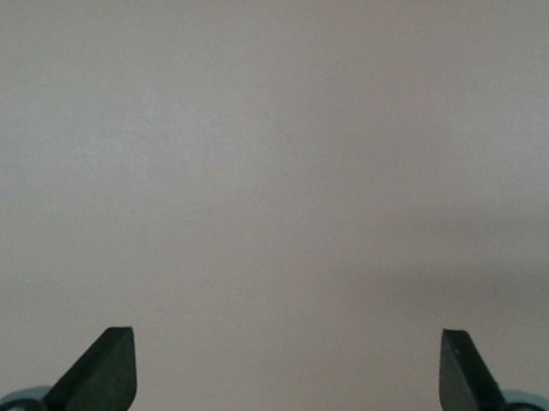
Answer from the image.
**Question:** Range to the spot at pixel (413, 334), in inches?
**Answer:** about 24.0 inches

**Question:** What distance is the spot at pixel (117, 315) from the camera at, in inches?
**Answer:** about 25.0 inches

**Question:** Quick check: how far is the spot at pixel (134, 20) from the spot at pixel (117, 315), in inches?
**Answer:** about 13.7 inches

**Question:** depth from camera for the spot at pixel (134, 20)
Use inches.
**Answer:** about 24.3 inches

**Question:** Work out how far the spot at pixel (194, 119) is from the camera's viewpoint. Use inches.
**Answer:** about 24.3 inches

